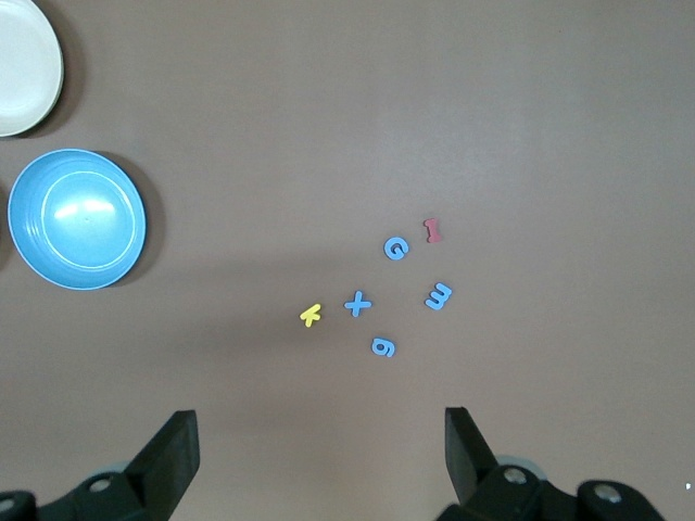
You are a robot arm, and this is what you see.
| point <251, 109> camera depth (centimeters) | 57.7 |
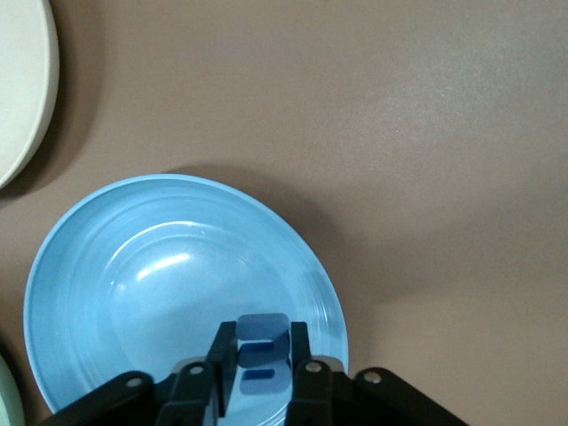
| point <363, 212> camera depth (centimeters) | 19.9 |
